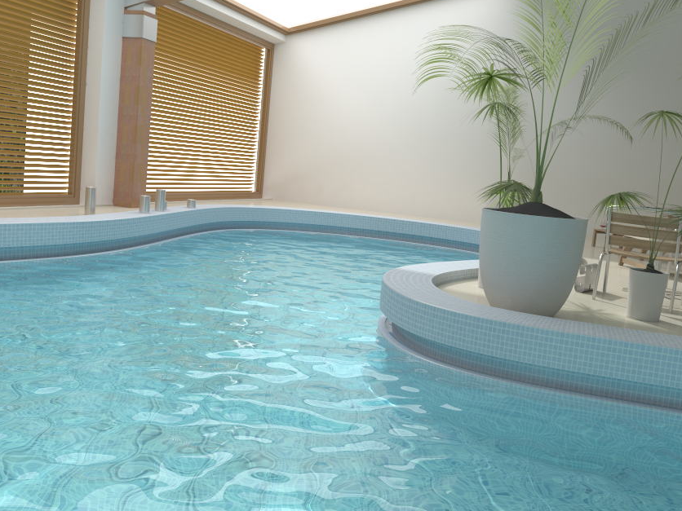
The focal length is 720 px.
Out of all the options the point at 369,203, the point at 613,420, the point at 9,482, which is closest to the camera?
the point at 9,482

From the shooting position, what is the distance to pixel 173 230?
893cm

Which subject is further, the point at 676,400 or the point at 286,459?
the point at 676,400

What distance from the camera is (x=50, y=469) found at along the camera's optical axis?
8.00 ft

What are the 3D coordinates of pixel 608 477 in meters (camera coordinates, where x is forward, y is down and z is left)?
(2.79, 0.86, -1.03)

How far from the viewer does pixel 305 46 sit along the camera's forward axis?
45.1 ft

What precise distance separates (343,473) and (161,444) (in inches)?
27.3

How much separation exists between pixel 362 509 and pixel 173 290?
3.61 metres

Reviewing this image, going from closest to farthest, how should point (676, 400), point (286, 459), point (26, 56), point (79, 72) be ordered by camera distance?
point (286, 459) → point (676, 400) → point (26, 56) → point (79, 72)

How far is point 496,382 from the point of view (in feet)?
12.9

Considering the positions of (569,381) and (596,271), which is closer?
(569,381)

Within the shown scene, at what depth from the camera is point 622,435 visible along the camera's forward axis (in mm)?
3281

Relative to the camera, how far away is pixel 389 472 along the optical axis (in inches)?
105

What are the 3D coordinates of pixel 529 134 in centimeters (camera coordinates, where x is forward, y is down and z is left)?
(1252, -212, -329)

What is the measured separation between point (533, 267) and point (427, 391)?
1153 mm

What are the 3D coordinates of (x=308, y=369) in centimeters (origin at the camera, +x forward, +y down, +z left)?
(386, 61, 17)

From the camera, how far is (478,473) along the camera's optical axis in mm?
2718

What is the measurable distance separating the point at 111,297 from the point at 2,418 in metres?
2.42

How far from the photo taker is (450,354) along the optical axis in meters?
4.24

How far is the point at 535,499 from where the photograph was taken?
8.35 ft

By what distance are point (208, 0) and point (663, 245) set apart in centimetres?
829

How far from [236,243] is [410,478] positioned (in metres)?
6.59

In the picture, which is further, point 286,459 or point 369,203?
point 369,203
